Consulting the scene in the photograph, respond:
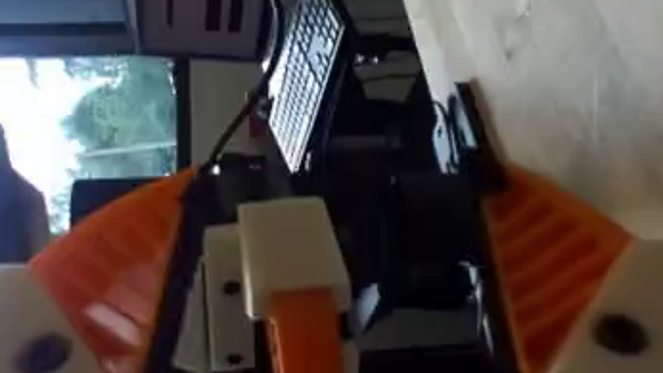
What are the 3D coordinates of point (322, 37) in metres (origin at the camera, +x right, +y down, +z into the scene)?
(-0.012, -0.195, 0.904)

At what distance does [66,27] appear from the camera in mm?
3548

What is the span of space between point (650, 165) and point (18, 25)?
370.1 centimetres

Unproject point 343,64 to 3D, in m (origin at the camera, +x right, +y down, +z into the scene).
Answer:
(0.014, -0.146, 0.829)

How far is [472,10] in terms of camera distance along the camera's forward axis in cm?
52.2

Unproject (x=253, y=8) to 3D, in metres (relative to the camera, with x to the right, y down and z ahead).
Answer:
(-0.146, -0.334, 1.295)

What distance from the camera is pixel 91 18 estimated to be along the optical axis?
359.7 centimetres

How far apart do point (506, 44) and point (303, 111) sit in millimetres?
565

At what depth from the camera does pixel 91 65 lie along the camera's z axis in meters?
3.544

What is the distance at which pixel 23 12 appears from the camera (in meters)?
3.529

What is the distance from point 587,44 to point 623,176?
0.075m

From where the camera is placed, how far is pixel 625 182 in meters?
0.342

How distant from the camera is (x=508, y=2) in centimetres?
46.1

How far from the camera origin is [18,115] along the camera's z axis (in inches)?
135.13

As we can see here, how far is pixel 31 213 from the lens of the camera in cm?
33.8
